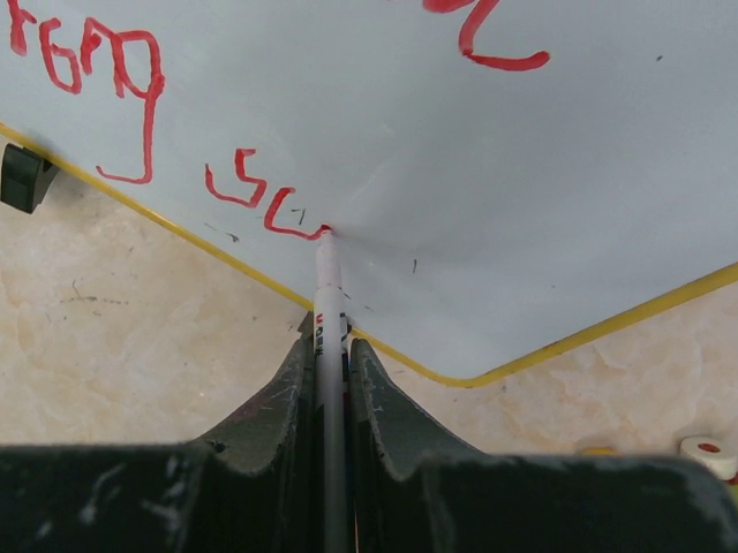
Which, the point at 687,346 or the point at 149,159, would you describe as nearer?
the point at 149,159

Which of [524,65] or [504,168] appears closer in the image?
[524,65]

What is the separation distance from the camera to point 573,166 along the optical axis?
0.133 metres

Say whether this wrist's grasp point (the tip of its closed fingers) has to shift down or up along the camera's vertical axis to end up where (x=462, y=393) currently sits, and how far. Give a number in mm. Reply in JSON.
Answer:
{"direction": "down", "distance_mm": 44}

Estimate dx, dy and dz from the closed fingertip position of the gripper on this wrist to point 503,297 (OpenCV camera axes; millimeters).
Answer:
(59, -14, 35)

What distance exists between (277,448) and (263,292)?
7.50 inches

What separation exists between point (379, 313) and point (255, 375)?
0.085 metres

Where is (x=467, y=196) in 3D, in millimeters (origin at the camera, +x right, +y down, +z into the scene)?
(30, -24, 152)

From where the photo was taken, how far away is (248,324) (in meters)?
0.254

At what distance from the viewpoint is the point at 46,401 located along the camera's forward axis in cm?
24.7

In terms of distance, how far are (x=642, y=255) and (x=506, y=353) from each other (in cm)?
7.6

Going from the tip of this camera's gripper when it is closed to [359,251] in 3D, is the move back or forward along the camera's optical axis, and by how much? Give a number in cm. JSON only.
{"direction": "forward", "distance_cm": 4.1}

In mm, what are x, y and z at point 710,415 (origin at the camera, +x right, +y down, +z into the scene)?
(207, 84, 307)

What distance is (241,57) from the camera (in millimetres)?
138

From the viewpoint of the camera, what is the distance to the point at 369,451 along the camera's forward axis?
0.071 m

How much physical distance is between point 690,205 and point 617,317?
0.052 metres

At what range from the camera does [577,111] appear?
0.121 metres

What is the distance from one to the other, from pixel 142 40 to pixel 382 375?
0.392 feet

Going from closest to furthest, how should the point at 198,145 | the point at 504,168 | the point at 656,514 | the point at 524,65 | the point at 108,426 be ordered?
the point at 656,514 < the point at 524,65 < the point at 504,168 < the point at 198,145 < the point at 108,426

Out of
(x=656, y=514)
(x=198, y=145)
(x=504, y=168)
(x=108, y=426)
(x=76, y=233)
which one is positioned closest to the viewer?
(x=656, y=514)

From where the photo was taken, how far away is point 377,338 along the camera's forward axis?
234mm

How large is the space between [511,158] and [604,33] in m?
0.038

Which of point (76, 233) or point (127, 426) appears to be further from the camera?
point (127, 426)

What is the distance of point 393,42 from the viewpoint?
122mm

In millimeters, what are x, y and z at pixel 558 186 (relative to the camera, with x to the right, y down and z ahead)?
(52, -25, 139)

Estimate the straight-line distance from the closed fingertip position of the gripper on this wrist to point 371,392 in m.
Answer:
0.053

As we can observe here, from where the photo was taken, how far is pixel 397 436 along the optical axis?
0.077 m
